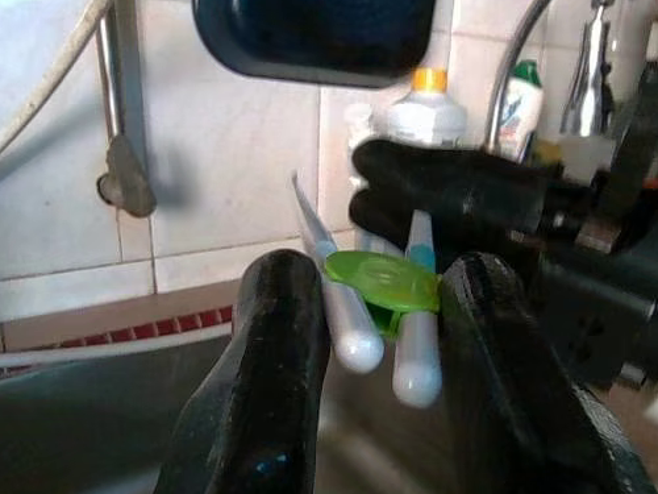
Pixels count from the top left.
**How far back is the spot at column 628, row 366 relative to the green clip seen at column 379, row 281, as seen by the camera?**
~0.023 metres.

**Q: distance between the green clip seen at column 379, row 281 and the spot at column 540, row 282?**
~0.055 metres.

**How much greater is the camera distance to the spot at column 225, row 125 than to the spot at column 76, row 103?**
~0.079 metres.

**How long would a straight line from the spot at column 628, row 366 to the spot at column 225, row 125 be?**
~0.458 metres.

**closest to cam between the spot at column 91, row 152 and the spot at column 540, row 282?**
The spot at column 540, row 282.

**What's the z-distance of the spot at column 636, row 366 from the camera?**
~0.129 metres.

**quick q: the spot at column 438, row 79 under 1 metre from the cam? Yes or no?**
Yes.

